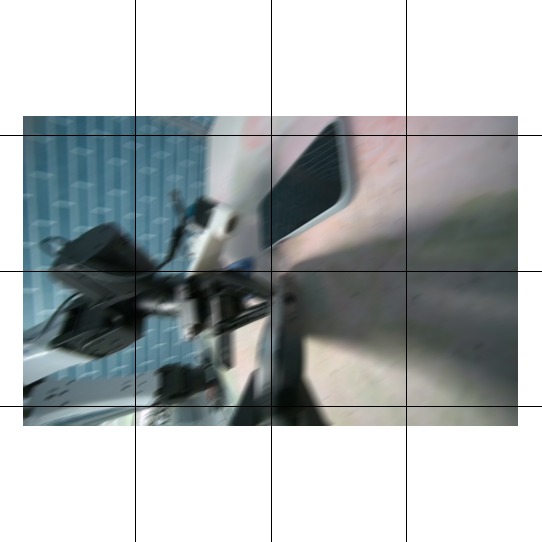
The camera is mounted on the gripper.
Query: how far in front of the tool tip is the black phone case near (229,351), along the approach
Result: ~218 millimetres
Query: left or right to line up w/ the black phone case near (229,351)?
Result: left
